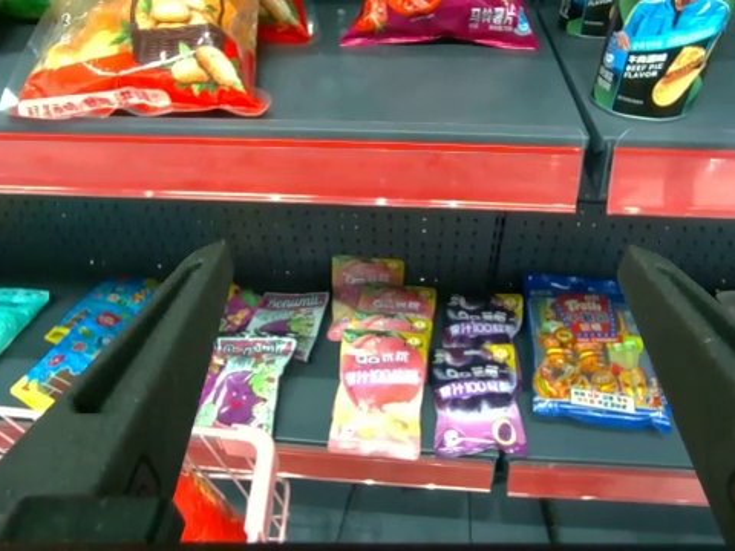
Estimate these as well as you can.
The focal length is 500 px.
Please tell me whether the surface at (13, 65) or the surface at (699, 407) is farther from the camera.
Answer:
The surface at (13, 65).
If I'm looking through this camera, how far away is the surface at (323, 504)?
Answer:
Around 92.3 centimeters.
Tell me how far into the scene the surface at (360, 250) sits, measured from the camera.
Answer:
Around 76.2 centimeters.
How far from the camera would you say the surface at (487, 199) is?
Answer:
Around 31.0 centimeters.
What depth does the camera see the surface at (725, 89) at?
Answer:
Around 33.9 centimeters.
